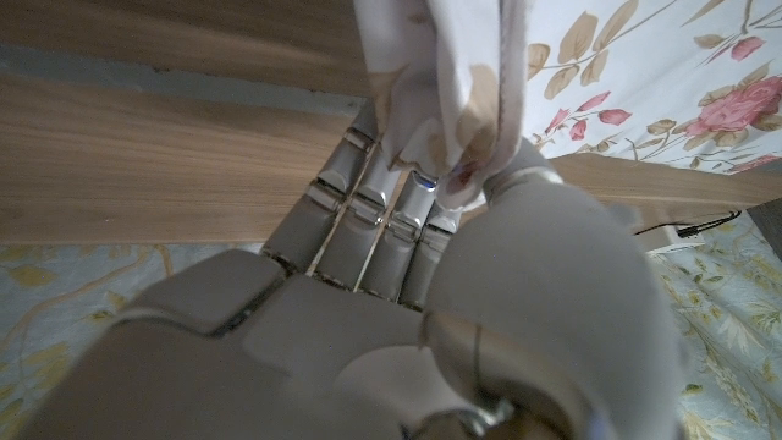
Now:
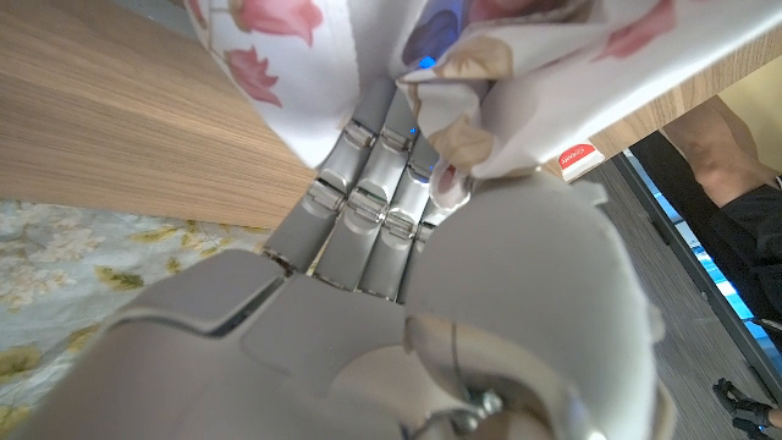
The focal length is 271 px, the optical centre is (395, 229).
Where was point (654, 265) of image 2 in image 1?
out of view
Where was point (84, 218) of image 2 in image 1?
hidden
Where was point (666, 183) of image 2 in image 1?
out of view
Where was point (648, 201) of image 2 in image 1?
out of view
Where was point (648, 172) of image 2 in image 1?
out of view
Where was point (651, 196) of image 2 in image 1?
out of view
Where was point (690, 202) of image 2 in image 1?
out of view
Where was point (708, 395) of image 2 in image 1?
out of view
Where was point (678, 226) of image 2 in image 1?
out of view
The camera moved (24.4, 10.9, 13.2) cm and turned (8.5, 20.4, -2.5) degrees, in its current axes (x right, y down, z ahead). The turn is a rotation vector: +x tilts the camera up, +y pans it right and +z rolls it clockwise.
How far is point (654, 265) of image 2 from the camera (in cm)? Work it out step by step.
In image 1: out of view, so can't triangulate
Depth ≈ 138.5 cm
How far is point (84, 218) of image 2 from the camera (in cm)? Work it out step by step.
In image 1: hidden, so can't triangulate
Depth ≈ 32.2 cm
